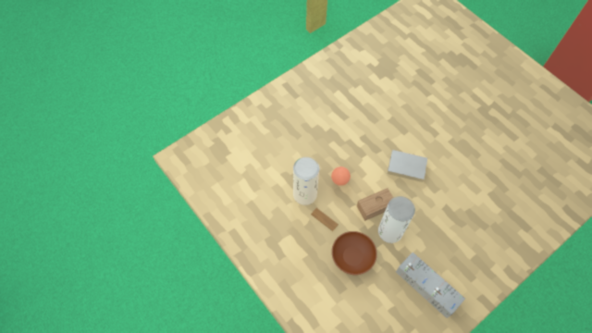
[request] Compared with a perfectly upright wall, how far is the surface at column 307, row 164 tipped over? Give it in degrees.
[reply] 89
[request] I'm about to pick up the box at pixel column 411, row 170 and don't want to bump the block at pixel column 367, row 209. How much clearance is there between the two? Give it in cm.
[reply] 5
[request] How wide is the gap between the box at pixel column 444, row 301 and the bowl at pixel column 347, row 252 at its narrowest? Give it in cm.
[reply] 5
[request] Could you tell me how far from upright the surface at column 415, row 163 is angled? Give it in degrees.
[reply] 90
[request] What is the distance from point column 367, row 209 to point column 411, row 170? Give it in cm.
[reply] 15
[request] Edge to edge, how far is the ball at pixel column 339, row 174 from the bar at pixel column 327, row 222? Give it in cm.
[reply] 7
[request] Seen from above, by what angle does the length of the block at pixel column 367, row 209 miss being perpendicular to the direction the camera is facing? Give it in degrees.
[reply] 25
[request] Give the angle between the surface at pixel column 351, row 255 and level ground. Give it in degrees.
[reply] 0
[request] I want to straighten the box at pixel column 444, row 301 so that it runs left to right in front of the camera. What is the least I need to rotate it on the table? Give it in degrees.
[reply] 45
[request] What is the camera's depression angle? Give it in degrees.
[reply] 62
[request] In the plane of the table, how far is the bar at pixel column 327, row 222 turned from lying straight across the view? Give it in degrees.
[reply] 40
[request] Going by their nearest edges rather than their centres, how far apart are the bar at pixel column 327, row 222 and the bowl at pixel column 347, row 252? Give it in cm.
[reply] 3
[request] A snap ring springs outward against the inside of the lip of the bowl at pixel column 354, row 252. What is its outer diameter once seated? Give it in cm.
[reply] 9
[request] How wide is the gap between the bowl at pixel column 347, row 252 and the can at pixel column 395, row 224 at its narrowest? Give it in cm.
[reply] 3
